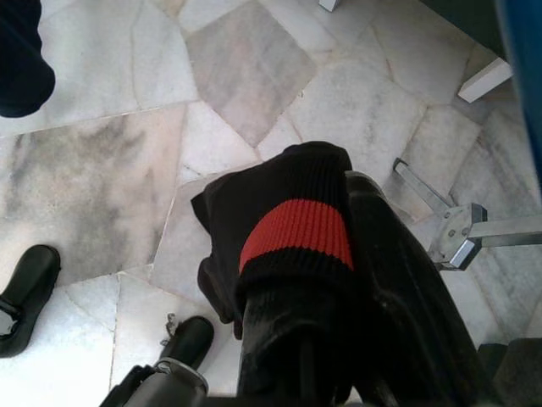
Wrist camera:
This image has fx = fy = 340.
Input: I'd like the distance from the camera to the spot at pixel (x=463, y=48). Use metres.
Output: I'd say 0.829 m.
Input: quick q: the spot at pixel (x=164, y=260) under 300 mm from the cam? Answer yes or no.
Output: No
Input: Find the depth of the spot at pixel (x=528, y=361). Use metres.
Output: Its depth is about 0.575 m.
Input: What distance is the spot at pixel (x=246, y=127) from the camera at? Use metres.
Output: 0.711 m.
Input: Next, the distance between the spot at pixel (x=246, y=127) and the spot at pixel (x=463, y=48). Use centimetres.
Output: Estimated: 57.6 cm.
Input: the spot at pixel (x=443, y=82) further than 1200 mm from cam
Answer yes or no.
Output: No
